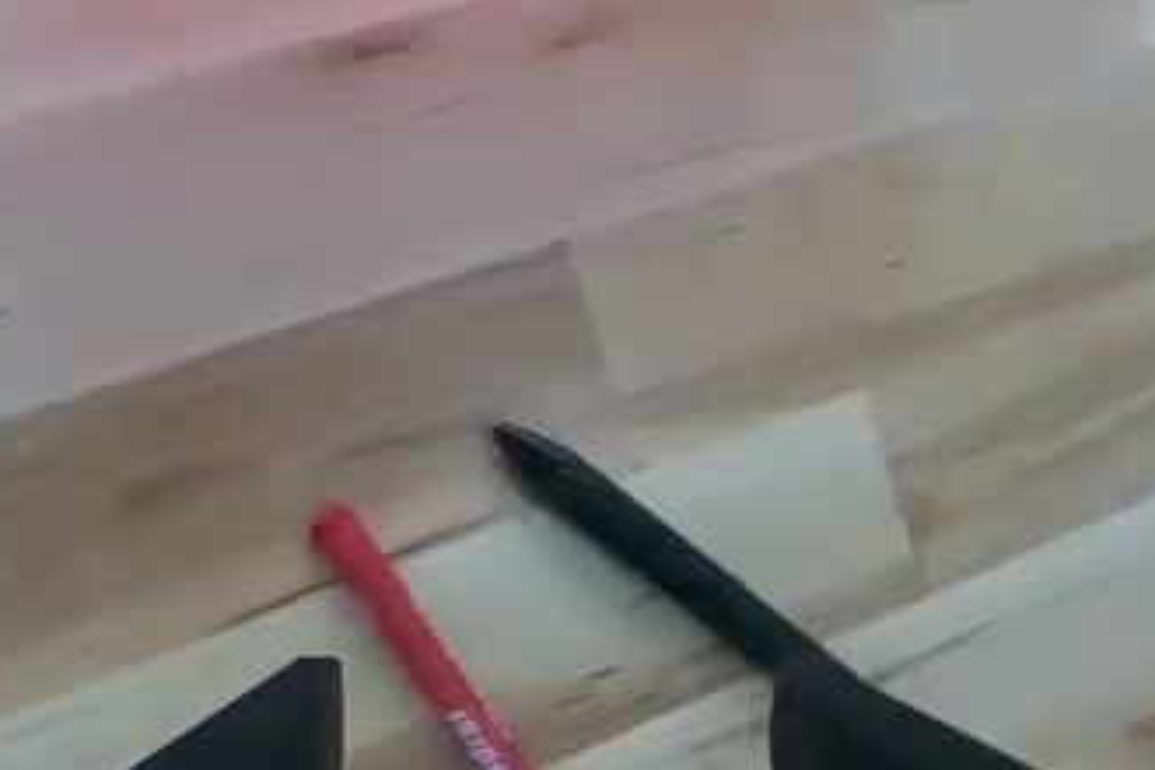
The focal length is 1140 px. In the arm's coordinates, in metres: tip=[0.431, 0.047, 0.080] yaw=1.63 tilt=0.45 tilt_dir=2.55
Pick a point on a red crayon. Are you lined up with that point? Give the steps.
Red crayon: at (344, 544)
Going straight down, the gripper lands at: (393, 636)
Offset right in the image ≈ -0.008 m
Offset up in the image ≈ 0.016 m
Image right, in the arm's axes = (cos(yaw), sin(yaw)) = (cos(1.63), sin(1.63)) = (-0.059, 0.998)
Image up, in the arm's axes = (-sin(yaw), cos(yaw)) = (-0.998, -0.059)
Move = offset right × image right + offset up × image up = -0.008 × (-0.059, 0.998) + 0.016 × (-0.998, -0.059) = (-0.015, -0.009) m
Goal = tip + move = (0.431, 0.047) + (-0.015, -0.009) = (0.416, 0.038) m
Distance to move = √((-0.015)² + (-0.009)²) = 0.017 m
Lined up (within 0.02 m)? 0.017 < 0.02, so yes
